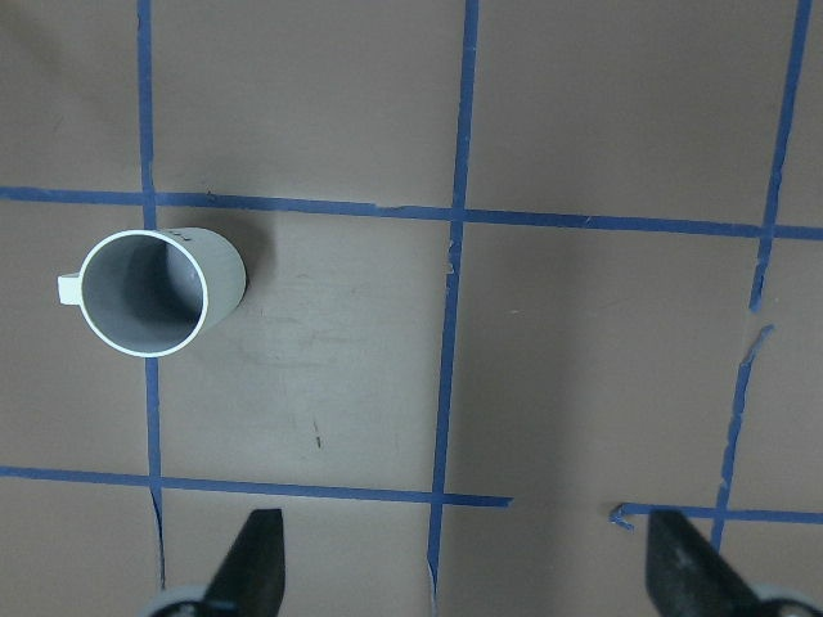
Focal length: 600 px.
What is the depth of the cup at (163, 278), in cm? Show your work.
Real size ~ 10.8 cm
Endpoints: (98, 335), (215, 234)
Apparent size = sqrt((215 - 98)**2 + (335 - 234)**2) = 155 px
Depth = focal length * real size / apparent size = 600 * 10.8 / 155 = 41.8 cm
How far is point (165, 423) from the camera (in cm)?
50.0
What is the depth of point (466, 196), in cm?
46.1
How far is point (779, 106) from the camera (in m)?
0.445
